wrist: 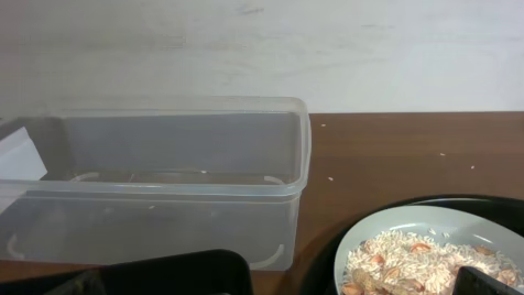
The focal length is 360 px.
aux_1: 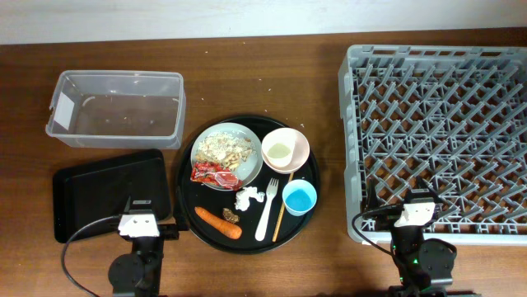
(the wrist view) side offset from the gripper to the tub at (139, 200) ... left by 10.7 centimetres
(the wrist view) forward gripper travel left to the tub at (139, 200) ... 15.6 centimetres
